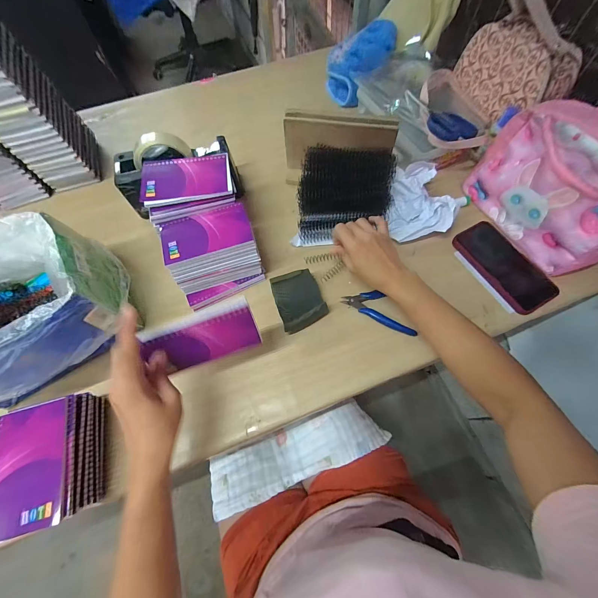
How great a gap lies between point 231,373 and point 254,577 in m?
0.304

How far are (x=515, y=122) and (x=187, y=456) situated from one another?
70.9 cm

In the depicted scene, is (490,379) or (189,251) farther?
(189,251)

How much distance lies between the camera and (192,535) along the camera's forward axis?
102.2 cm

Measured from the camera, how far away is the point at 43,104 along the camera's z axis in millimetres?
470

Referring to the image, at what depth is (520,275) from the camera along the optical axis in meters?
0.519

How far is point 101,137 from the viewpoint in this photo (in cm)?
65.9

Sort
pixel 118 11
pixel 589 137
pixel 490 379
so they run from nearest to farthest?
pixel 490 379 → pixel 589 137 → pixel 118 11

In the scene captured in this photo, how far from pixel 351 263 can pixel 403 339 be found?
5.51 inches

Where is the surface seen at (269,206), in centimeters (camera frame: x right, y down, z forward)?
(-5.8, -18.2, 56.0)

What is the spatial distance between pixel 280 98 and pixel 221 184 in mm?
460

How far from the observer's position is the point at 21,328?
30.9 centimetres

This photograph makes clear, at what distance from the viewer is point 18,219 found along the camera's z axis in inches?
15.42

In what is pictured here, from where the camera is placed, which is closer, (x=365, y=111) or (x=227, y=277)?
(x=227, y=277)

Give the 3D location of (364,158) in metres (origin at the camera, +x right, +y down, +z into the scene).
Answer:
(0.121, -0.260, 0.528)

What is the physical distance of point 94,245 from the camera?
44.4 cm

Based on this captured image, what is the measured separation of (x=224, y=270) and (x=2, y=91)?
0.414 meters

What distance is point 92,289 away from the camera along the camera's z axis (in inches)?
14.29

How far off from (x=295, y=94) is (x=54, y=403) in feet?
2.679

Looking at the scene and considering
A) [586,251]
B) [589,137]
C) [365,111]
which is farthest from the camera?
[365,111]

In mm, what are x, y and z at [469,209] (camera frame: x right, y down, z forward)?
(324, -170, 542)

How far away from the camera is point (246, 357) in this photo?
441 millimetres

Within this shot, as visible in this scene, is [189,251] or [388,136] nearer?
[189,251]
